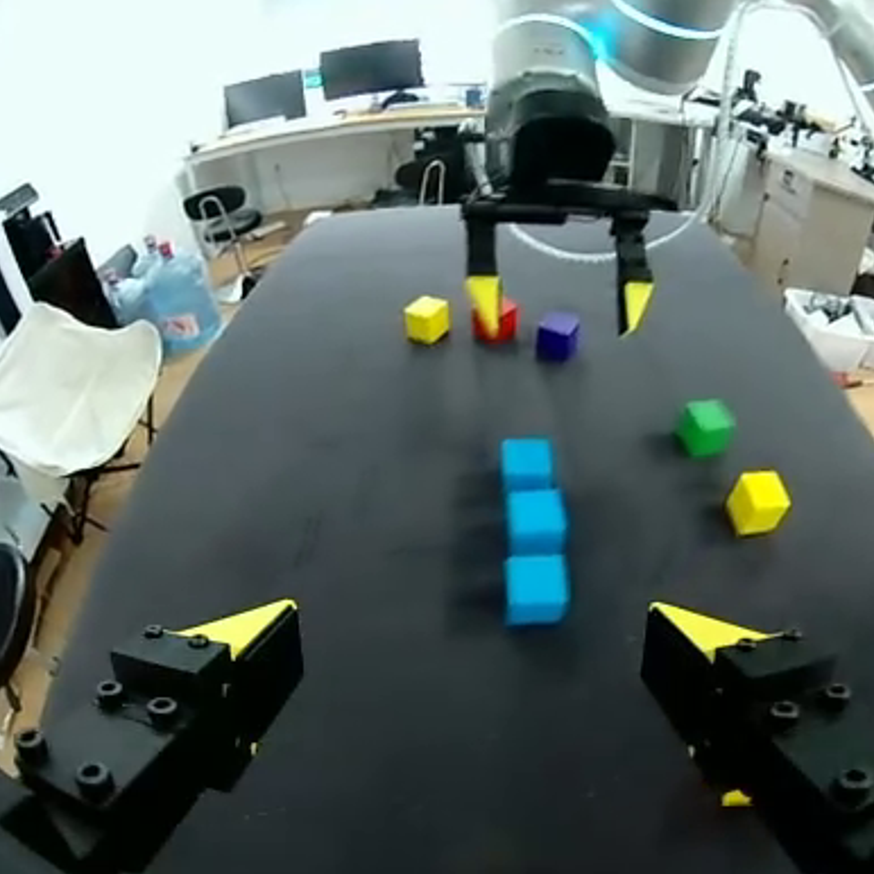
Would swinging the camera right bring the yellow cube at pixel [757, 503] closer to the middle of the image?
yes
If rows were numbered upward starting from the bottom edge, which of the purple cube at pixel [555, 340] or the yellow cube at pixel [757, 503] would be in a lower-numbered row?
the yellow cube
Sweeping the gripper from the image's left edge toward its right edge, which object does it meet first, the blue cube at pixel [535, 583] or the yellow cube at pixel [757, 503]?
the blue cube
Is the claim 'the blue cube at pixel [535, 583] is nearer the camera than the purple cube at pixel [555, 340]' true?
yes
If you ran a tape measure from the lens to each object, which of the purple cube at pixel [555, 340] or the blue cube at pixel [535, 583] would give the larger reading?
the purple cube
If the picture loses rows of pixels from its bottom, does the purple cube at pixel [555, 340] outlast the blue cube at pixel [535, 583]?
yes
